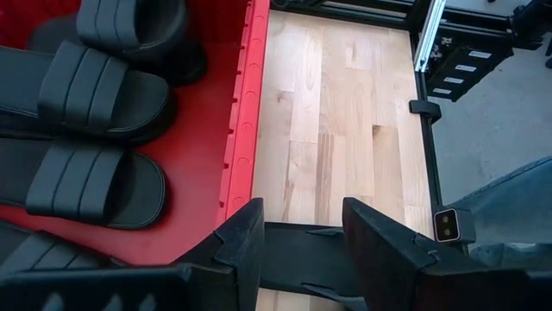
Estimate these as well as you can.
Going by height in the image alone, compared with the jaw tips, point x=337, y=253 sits lower.
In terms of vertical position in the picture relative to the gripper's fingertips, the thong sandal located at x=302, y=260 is further down.
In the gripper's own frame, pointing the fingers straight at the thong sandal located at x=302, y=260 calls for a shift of 21 millimetres to the right and 198 millimetres down.
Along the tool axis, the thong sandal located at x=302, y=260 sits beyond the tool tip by 206 millimetres.
